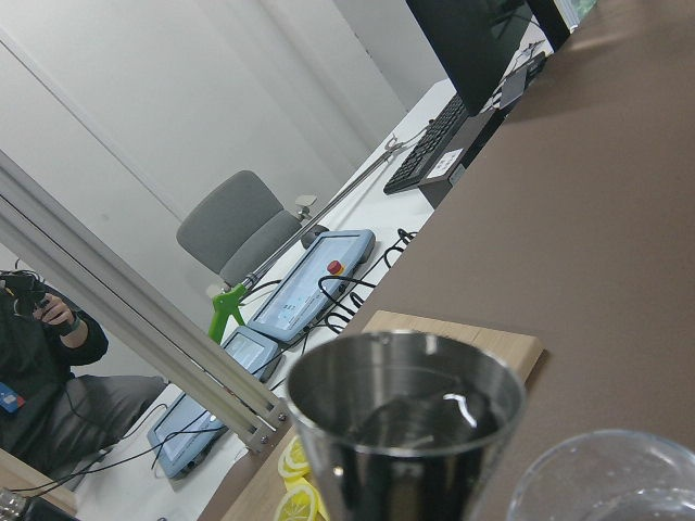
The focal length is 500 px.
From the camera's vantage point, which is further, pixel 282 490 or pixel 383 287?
pixel 383 287

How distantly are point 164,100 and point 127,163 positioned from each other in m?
0.36

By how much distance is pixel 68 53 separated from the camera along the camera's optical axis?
86.02 inches

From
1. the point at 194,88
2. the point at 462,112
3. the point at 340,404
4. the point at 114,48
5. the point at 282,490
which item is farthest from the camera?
the point at 194,88

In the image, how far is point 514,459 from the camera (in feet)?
1.29

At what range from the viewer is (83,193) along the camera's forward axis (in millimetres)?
2243

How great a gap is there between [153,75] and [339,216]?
5.134 ft

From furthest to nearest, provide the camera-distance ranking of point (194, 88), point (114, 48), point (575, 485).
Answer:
point (194, 88)
point (114, 48)
point (575, 485)

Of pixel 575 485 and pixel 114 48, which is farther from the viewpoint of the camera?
pixel 114 48

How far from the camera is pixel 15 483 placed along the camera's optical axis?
99.9 cm

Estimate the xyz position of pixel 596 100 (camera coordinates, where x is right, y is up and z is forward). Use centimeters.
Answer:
(35.1, 22.9, 71.0)

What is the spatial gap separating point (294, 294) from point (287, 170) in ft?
5.91

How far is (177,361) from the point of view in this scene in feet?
1.80

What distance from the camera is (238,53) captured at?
2609 mm

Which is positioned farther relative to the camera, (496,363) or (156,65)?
(156,65)

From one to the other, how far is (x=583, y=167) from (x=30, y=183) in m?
0.60

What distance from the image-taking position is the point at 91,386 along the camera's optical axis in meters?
1.37

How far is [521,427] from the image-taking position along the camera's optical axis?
41.2 cm

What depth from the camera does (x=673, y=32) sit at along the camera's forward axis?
0.71m

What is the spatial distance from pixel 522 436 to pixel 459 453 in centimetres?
24.4

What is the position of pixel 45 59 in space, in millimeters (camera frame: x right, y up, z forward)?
(-1289, 868, 2137)

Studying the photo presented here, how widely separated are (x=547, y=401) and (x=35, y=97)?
7.898ft

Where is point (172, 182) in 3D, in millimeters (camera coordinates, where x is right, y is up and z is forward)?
(-851, 387, 2445)
